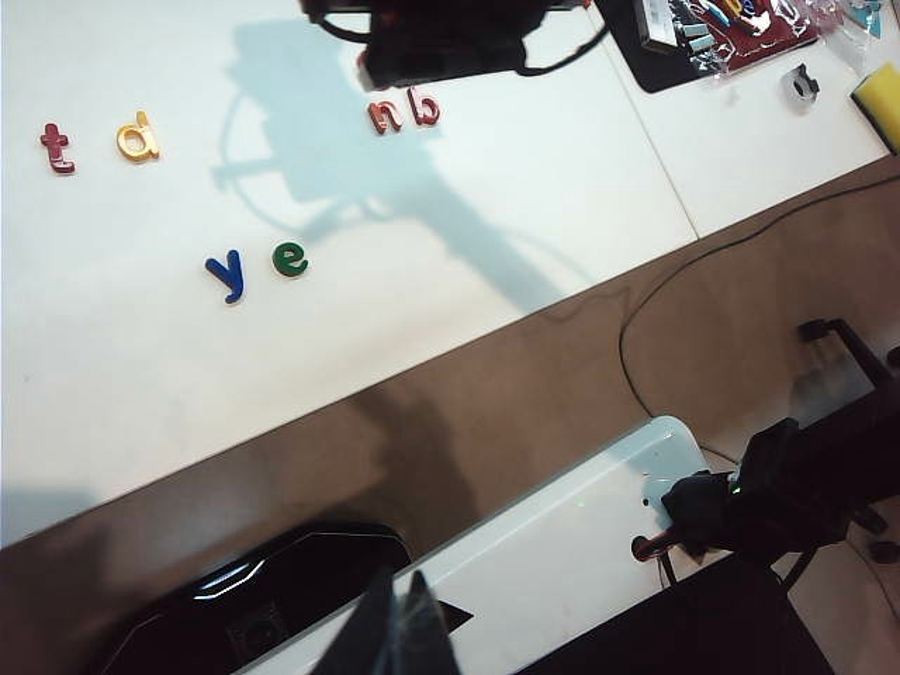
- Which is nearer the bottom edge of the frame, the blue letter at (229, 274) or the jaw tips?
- the jaw tips
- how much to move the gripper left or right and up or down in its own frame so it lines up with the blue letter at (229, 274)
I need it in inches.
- left 5.8 inches; down 3.5 inches
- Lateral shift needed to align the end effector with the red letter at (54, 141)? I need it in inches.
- left 9.8 inches
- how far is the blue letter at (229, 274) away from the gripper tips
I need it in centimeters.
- 37.1 centimeters
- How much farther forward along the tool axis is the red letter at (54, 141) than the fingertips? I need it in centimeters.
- 34.3 centimeters
